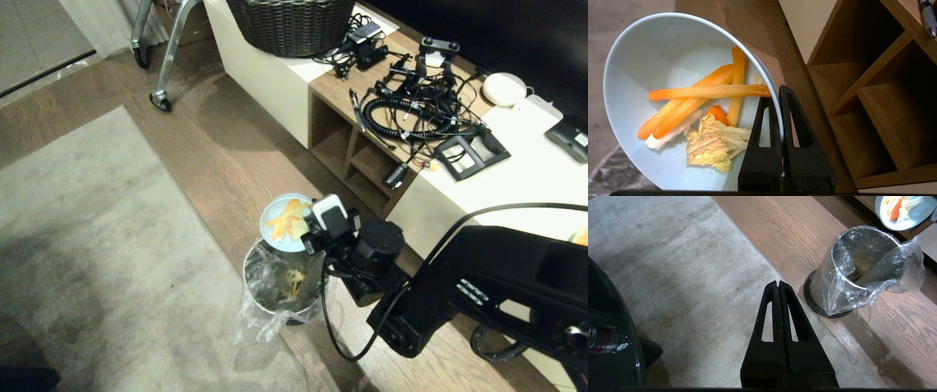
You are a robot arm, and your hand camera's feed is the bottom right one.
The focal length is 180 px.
What's the range from the camera to the rug near (670,264)? Answer in a sentence.

The depth at the rug near (670,264) is 82.1 centimetres.

How far away from the viewer does point (677,247) sit? Answer in a sentence.

The depth at point (677,247) is 85.0 centimetres.

What's the distance to point (927,228) from the camera position? Answer in a sentence.

From the viewpoint of this photo, point (927,228) is 62.3 centimetres away.

